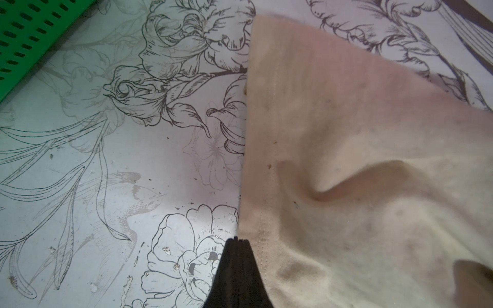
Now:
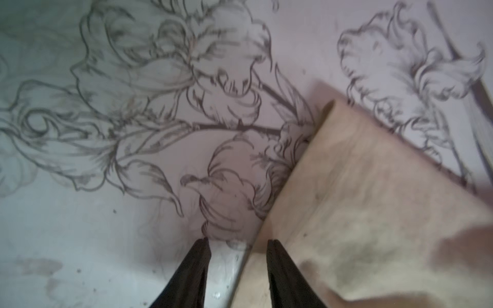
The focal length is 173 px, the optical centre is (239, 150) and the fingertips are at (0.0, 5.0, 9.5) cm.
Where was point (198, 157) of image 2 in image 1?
[216, 95]
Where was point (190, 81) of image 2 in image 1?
[205, 47]
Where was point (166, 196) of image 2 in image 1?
[198, 125]
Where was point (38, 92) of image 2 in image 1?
[123, 71]
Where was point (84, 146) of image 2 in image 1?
[148, 98]
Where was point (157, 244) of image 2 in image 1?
[196, 159]
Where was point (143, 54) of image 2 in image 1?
[176, 37]
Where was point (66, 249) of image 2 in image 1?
[142, 165]
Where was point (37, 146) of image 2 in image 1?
[124, 102]
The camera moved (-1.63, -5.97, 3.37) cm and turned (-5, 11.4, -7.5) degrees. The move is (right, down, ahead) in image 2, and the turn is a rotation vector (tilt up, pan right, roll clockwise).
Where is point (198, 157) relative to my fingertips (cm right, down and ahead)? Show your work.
In image 1: (216, 95)
Lens distortion: small
Without the rotation = (216, 95) rotated by (5, -11.4, 7.5) degrees = (187, 70)
Parallax in y = 70 - 157 = -87 px
Pixels from centre = 70 - 150 = -80 px
Depth = (focal length * move down - pixels from centre * move ahead) / parallax = (173 * (-5.97) - (-80) * 3.37) / (-87) = (-1032.81 - (-269.6)) / (-87) = -763.21 / (-87) = 8.8 cm
Right of the camera = (x - centre x) * depth / focal length = (198 - 239) * 8.8 / 173 = -2.1 cm
Down from the camera = (y - centre y) * depth / focal length = (157 - 150) * 8.8 / 173 = 0.4 cm
Offset = (right, down, depth) - fingertips = (-2.1, 0.4, 8.8) - (0.0, 5.0, 9.5) = (-2.1, -4.6, -0.7) cm
Between the fingers? no
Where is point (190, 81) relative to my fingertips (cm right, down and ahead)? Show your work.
In image 1: (205, 47)
Lens distortion: small, but non-square pixels can throw off triangulation
Depth by eye: about 8.9 cm
Right of the camera: about -2.5 cm
Down from the camera: about -3.3 cm
Offset = (right, down, depth) - fingertips = (-2.5, -3.3, 8.9) - (0.0, 5.0, 9.5) = (-2.5, -8.3, -0.6) cm
Between the fingers? no
